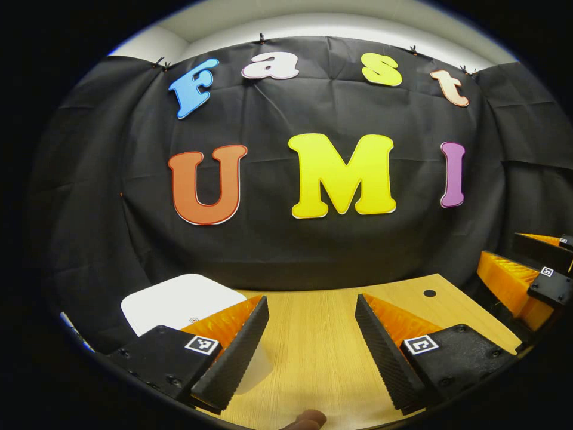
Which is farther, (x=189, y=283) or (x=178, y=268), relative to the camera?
(x=178, y=268)

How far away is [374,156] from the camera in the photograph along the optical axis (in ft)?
1.835

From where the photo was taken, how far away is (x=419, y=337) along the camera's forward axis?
0.055 m

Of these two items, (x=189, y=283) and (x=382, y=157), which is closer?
(x=189, y=283)

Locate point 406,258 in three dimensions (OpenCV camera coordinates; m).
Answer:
(0.437, 0.183, 0.588)

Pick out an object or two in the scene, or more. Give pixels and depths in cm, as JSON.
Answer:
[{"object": "light wooden worktop", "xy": [318, 340], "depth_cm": 41.2}]

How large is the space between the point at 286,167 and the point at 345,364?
2.133ft

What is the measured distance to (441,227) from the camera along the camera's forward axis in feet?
1.848

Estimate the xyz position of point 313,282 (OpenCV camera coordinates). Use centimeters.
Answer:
(9.0, 26.9, 63.0)

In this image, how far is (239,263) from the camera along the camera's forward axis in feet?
2.017

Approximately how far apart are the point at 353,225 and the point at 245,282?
1.453 ft

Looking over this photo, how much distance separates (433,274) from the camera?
0.602 metres

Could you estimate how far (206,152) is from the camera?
592 mm

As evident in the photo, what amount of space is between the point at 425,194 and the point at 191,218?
2.711ft

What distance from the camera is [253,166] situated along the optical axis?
0.586 metres

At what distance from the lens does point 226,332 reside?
0.284ft

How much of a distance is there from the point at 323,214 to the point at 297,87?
541 millimetres

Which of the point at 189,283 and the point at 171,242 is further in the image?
the point at 171,242
